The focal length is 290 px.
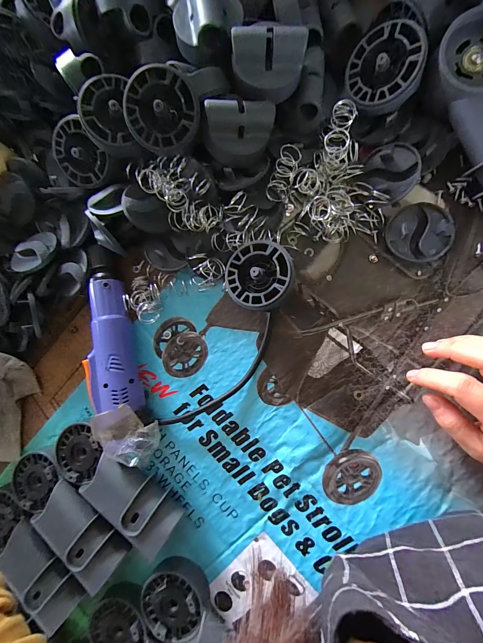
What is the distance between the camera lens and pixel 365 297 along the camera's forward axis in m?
0.291

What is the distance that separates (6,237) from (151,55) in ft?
0.892

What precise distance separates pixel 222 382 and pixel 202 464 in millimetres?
91

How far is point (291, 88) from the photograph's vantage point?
0.269 metres

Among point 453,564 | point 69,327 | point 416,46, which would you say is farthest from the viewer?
point 69,327

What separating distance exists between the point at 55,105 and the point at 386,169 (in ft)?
1.248

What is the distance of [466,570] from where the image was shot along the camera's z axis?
0.173m

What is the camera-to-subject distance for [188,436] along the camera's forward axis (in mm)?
316

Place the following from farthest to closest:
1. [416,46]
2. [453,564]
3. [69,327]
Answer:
[69,327] → [416,46] → [453,564]

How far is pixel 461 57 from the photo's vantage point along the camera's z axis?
244mm

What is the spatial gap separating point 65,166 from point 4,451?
35.7 centimetres

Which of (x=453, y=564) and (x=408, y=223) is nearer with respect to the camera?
(x=453, y=564)

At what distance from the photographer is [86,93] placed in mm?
265

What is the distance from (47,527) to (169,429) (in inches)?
6.17

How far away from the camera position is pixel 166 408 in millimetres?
326

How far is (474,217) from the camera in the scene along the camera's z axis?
27.6cm

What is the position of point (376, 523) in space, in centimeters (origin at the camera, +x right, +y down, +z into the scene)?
(12.9, 19.3, 27.3)

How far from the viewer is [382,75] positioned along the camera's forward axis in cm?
26.5

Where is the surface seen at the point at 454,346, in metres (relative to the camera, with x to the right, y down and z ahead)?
(0.172, 0.020, 0.231)

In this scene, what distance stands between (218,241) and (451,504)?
341mm

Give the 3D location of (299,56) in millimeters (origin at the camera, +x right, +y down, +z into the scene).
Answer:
(51, -233, 251)

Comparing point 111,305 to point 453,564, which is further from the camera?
point 111,305

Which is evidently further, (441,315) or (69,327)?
(69,327)
